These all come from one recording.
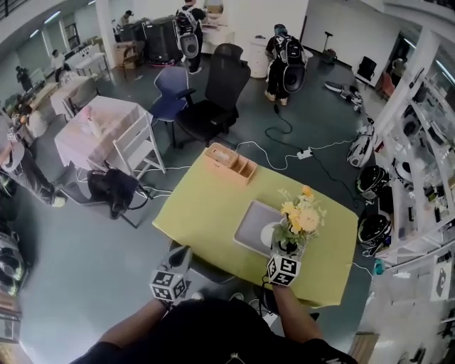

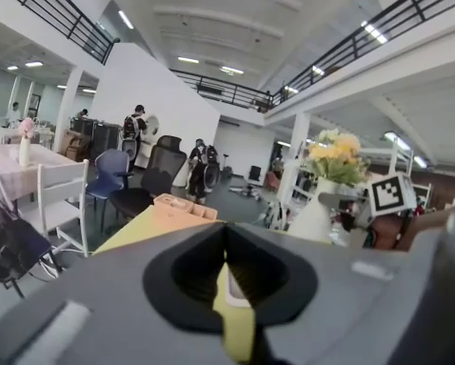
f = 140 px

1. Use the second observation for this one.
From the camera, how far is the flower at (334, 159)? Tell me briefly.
Depth: 0.31 m.
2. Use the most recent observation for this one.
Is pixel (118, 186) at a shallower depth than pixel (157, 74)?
yes
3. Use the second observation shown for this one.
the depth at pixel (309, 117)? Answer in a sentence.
It's about 2.78 m away.
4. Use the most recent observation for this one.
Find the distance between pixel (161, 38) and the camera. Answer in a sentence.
I'd estimate 3.91 m.
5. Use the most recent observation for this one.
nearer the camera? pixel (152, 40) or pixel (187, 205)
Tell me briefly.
Closer: pixel (187, 205)
